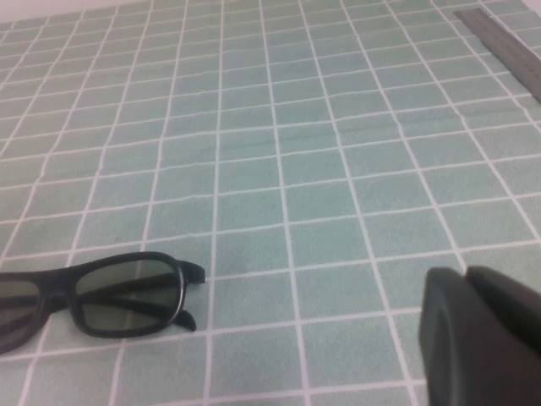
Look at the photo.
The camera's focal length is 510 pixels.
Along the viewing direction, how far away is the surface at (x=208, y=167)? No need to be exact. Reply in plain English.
About 38 cm from the camera.
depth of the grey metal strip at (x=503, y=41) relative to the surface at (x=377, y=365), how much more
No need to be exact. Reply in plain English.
My estimate is 23 cm.
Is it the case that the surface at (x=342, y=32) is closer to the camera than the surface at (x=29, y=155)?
no
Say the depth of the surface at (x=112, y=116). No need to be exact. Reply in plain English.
I'd estimate 47 cm.
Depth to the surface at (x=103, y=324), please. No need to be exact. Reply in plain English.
The camera is 28 cm from the surface at (x=103, y=324).
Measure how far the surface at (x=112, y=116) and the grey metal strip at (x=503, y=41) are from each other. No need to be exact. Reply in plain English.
Looks like 37 cm.
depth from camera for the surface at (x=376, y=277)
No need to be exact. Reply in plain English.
28 cm.
